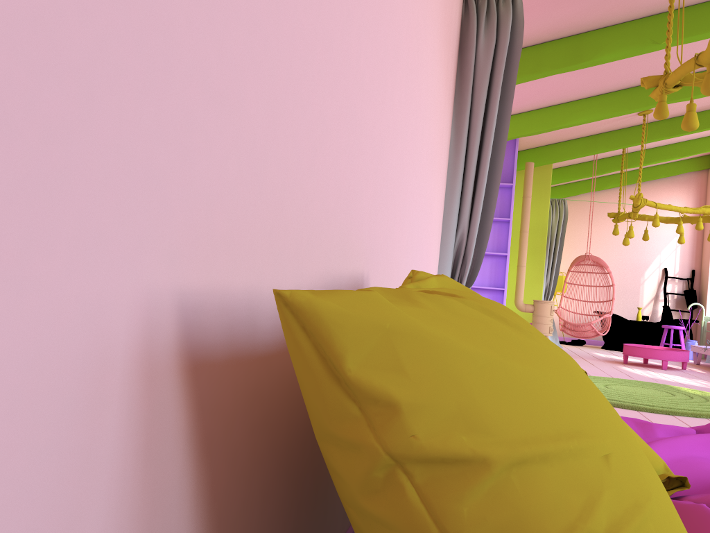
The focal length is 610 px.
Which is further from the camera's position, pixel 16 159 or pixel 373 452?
pixel 373 452

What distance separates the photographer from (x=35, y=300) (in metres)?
0.46

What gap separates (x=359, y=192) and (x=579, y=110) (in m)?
6.66

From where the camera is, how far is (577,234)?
13227 millimetres

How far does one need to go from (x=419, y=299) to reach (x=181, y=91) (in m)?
0.37

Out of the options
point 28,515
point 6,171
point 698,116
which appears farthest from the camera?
point 698,116

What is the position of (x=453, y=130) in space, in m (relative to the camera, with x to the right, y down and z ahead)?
(0.62, -0.90, 3.89)

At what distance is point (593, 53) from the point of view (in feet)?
17.7

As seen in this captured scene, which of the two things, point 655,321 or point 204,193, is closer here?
point 204,193

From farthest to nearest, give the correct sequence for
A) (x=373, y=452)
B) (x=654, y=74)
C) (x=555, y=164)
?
(x=555, y=164) → (x=654, y=74) → (x=373, y=452)

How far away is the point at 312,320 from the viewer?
614mm

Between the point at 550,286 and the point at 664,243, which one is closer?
the point at 550,286

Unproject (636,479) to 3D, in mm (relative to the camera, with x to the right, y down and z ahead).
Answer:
(353, 258, 770)

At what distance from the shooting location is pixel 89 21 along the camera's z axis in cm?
49

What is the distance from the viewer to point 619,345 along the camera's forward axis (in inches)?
464

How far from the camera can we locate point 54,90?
0.46m

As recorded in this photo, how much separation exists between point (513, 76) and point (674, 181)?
1067cm

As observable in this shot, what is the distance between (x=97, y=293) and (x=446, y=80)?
3.12 m

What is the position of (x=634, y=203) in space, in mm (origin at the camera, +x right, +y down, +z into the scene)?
(3762, -939, 8269)

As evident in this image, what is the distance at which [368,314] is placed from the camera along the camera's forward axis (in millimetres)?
638

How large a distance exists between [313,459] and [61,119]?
3.13ft

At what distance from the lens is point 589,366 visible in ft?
26.8

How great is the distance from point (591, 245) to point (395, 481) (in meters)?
13.5
